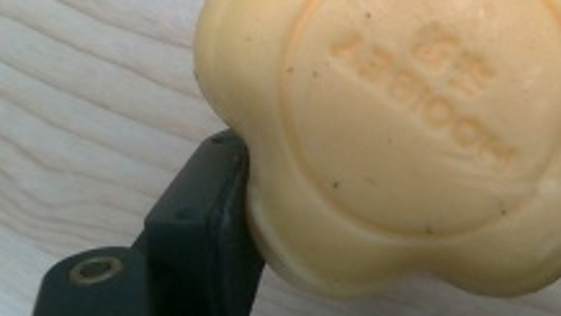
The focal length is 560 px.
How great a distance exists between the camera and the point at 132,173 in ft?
0.476

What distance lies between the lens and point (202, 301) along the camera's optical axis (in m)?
0.069

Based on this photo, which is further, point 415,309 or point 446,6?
point 415,309

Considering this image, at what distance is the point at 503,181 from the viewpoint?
0.058m

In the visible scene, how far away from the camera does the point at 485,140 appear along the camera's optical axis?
57 millimetres

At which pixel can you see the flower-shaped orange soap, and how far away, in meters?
[423, 73], 0.056 meters

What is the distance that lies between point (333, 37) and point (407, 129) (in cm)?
1.3

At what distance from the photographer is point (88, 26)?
0.140 m

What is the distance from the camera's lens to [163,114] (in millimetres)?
141

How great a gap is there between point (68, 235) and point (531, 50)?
126mm

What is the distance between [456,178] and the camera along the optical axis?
0.059 metres

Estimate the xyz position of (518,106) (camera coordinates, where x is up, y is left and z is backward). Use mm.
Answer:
(5, -25, -56)

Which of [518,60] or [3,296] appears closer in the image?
[518,60]

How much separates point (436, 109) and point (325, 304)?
9.4 centimetres

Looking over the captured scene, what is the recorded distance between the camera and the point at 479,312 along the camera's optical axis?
13.5 cm

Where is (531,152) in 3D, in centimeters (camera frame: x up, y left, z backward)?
(0.1, -2.7, -5.7)
